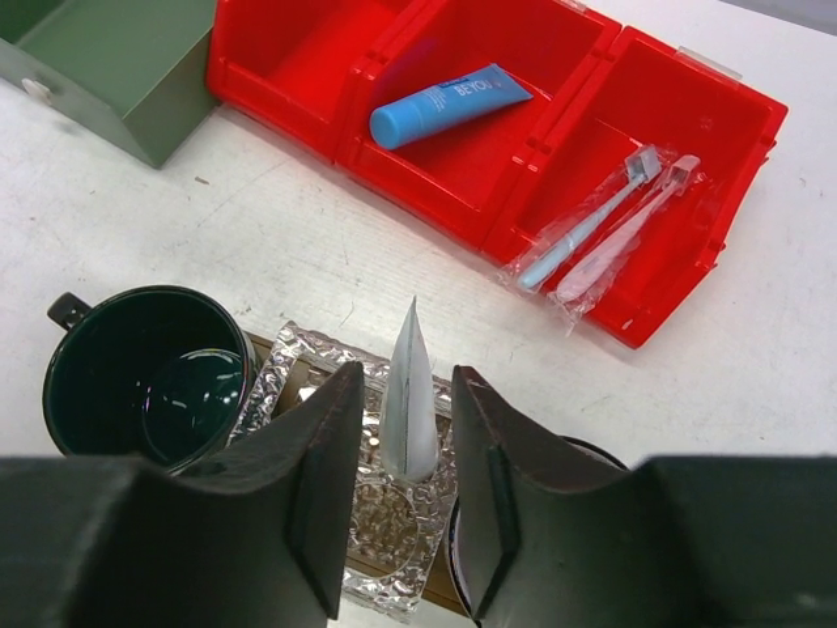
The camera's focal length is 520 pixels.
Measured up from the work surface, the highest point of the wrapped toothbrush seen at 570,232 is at 6.8 cm.
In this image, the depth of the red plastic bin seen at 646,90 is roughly 35.2 cm.
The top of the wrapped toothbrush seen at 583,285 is 6.3 cm above the work surface.
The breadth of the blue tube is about 2.9 cm.
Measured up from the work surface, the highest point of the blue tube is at 6.8 cm.
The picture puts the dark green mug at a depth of 30.1 cm.
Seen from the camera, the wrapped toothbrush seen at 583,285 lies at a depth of 29.9 cm.
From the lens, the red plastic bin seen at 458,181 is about 38.6 cm away.
